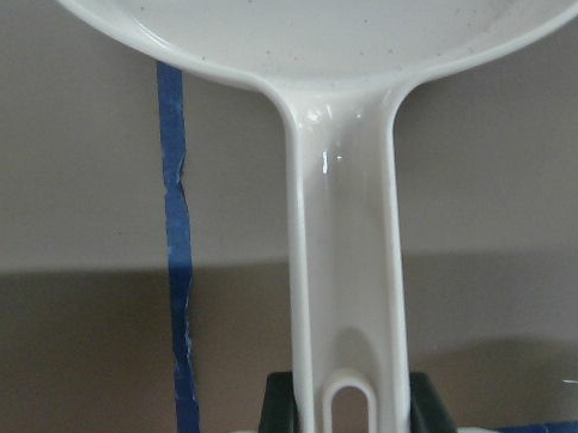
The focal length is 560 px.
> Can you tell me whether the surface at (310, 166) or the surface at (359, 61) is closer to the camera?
It looks like the surface at (310, 166) is nearer.
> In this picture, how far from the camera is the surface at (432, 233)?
Approximately 244 millimeters.
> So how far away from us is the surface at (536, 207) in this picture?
Around 243 millimeters.
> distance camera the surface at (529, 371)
Roughly 250 millimeters.
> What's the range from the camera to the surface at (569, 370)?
It's 250 millimeters away.
